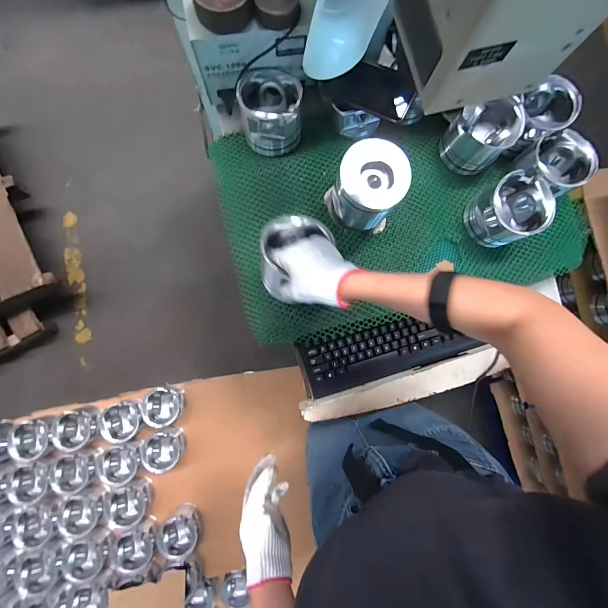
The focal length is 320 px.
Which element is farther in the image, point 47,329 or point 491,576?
point 47,329

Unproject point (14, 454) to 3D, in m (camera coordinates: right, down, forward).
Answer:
(-0.858, 0.445, 0.940)

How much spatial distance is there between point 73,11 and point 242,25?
5.615ft

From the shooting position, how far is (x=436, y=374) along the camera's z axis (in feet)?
2.25

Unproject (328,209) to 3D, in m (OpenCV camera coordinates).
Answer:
(0.047, -0.181, 0.605)

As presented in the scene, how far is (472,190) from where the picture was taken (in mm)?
648

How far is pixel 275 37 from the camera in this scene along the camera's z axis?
20.32 inches

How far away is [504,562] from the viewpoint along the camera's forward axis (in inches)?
7.17

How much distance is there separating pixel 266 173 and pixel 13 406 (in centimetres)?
155.1

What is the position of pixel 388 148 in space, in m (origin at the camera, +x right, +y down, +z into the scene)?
(0.129, -0.237, 0.485)

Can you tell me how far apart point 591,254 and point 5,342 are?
198.5cm

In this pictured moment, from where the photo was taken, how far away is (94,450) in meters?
1.03

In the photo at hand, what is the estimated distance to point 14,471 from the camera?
3.067 feet

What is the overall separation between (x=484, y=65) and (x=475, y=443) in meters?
0.55

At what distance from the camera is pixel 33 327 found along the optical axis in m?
1.19

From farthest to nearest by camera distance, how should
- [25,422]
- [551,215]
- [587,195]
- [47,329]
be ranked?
[47,329] → [25,422] → [587,195] → [551,215]

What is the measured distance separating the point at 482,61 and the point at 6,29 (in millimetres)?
2324

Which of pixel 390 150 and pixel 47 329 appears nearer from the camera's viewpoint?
pixel 390 150

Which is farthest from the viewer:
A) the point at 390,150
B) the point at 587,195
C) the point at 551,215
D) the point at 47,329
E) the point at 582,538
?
the point at 47,329

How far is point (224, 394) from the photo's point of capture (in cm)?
110.5

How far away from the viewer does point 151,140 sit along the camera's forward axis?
5.414 feet

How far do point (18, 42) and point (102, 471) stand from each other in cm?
201.5

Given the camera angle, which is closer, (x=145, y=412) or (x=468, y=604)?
(x=468, y=604)
